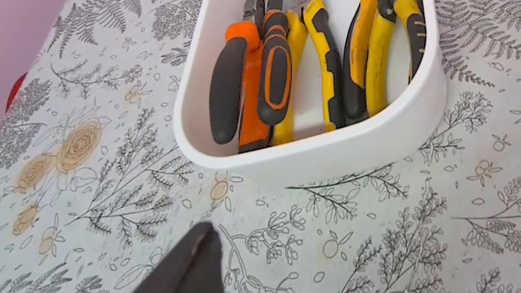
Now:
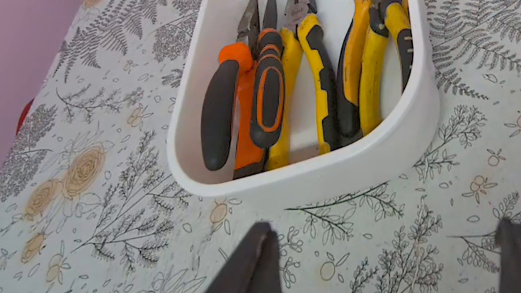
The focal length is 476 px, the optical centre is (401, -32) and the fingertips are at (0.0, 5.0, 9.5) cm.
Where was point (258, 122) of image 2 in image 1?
[266, 99]
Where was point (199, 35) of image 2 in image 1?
[206, 12]
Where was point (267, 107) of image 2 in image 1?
[275, 85]
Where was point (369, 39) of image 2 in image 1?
[376, 24]
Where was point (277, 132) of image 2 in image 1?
[284, 110]
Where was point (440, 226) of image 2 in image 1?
[445, 208]
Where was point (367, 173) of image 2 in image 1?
[372, 154]
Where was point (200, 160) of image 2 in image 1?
[208, 133]
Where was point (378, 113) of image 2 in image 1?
[384, 96]
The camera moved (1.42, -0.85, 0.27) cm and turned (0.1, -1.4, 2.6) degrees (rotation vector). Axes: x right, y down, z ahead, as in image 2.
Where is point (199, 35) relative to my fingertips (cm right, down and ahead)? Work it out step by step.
Same point in image 1: (206, 12)
Lens distortion: small
With the camera's turn undone = (206, 12) rotated by (-0.1, 1.4, -2.6) degrees = (222, 21)
Disparity in x = 222 − 199 = 23 px
Pixels from centre = 222 − 401 = -179 px
Depth = (focal length × move right − pixels from centre × move ahead) / disparity = (476 × 1.42 − (-179) × 0.27) / 23 = (675.92 − (-48.33)) / 23 = 724.25 / 23 = 31.5 cm
Right of the camera ≈ -13.3 cm
Down from the camera ≈ 4.1 cm
Offset = (right, down, depth) − fingertips = (-13.3, 4.1, 31.5) − (0.0, 5.0, 9.5) = (-13.3, -0.9, 22.0) cm
Would closing now pinch that exact spot? no
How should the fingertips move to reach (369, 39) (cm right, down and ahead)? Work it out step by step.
Same point in image 1: (376, 24)
Lens distortion: small
With the camera's turn undone = (376, 24) rotated by (-0.1, 1.4, -2.6) degrees = (390, 26)
Disparity in x = 390 − 369 = 21 px
Pixels from centre = 390 − 401 = -11 px
Depth = (focal length × move right − pixels from centre × move ahead) / disparity = (476 × 1.42 − (-11) × 0.27) / 21 = (675.92 − (-2.97)) / 21 = 678.89 / 21 = 32.3 cm
Right of the camera ≈ -2.2 cm
Down from the camera ≈ 4.5 cm
Offset = (right, down, depth) − fingertips = (-2.2, 4.5, 32.3) − (0.0, 5.0, 9.5) = (-2.2, -0.5, 22.8) cm
Would closing now pinch that exact spot? no
